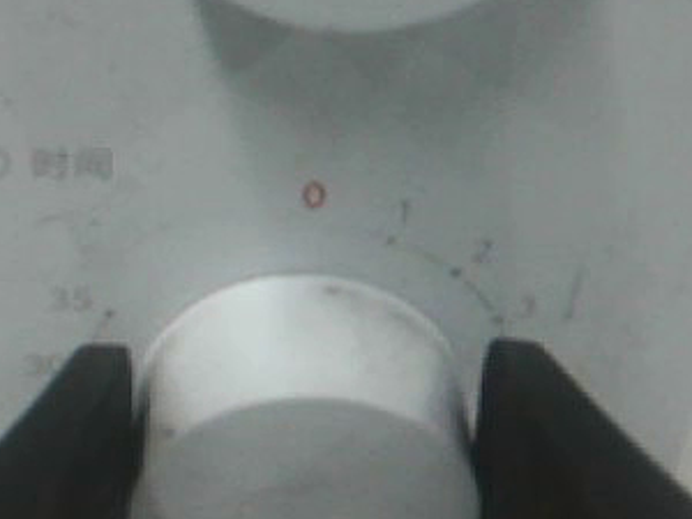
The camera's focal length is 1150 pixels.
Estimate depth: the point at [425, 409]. Around 11.6 cm.
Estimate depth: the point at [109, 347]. Around 11.6 cm.
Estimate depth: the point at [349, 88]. Around 11.2 cm.
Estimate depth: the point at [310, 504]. Around 11.8 cm.
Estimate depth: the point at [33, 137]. Around 11.3 cm.
